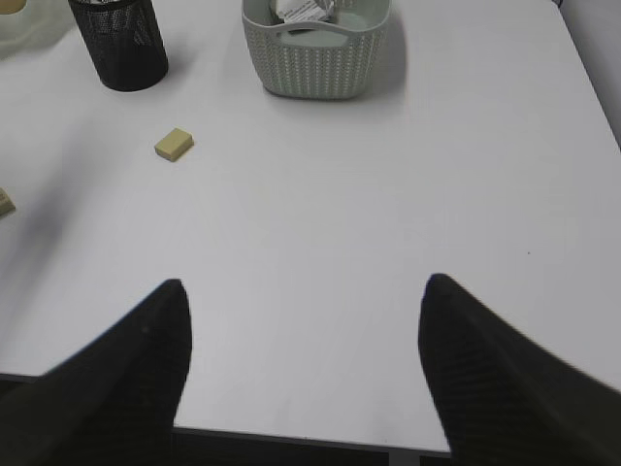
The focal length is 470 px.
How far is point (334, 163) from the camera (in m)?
0.462
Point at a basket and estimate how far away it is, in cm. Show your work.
Position in the image: (320, 60)
Edges: (249, 49), (379, 49)
Size in the image = 379 - 249 = 130 px
Physical size ≈ 13.1 cm
Distance from the camera = focal length × physical size / size in the image = 470 × 13.1 / 130 = 47.4 cm
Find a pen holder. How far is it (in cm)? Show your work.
Position in the image: (119, 29)
Edges: (88, 50), (157, 27)
Size in the image = √((157 - 88)² + (50 - 27)²) = 73 px
Physical size ≈ 7.5 cm
Distance from the camera = focal length × physical size / size in the image = 470 × 7.5 / 73 = 48.3 cm
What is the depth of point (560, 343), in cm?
35.2
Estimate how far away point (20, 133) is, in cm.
49.0
